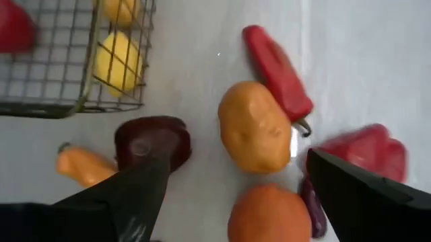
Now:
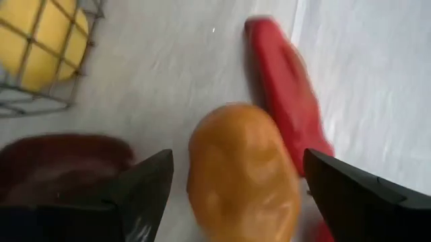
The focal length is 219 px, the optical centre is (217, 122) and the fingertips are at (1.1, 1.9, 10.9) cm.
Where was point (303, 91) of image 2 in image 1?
[285, 69]
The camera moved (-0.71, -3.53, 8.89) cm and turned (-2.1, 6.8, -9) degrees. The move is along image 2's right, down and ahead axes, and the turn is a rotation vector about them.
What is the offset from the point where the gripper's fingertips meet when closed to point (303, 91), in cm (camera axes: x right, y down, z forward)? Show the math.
In image 1: (285, 69)
Lens distortion: small
Without the rotation = (285, 69) rotated by (2.1, -6.8, 9) degrees = (266, 71)
Parallax in x = 266 - 303 = -37 px
Pixels from centre = 266 - 217 = 49 px
Depth = (focal length · move right - pixels from centre · move ahead) / parallax = (219 · (-0.71) - 49 · 8.89) / (-37) = (-155.49 - 435.61) / (-37) = -591.1 / (-37) = 16.0 cm
Right of the camera = (x - centre x) · depth / focal length = (303 - 217) · 16.0 / 219 = 6.3 cm
Down from the camera = (y - centre y) · depth / focal length = (91 - 122) · 16.0 / 219 = -2.3 cm
Offset = (right, down, depth) - fingertips = (6.3, -2.3, 16.0) - (1.1, 1.9, 10.9) = (5.2, -4.2, 5.1) cm
Would closing now pinch that exact spot? no
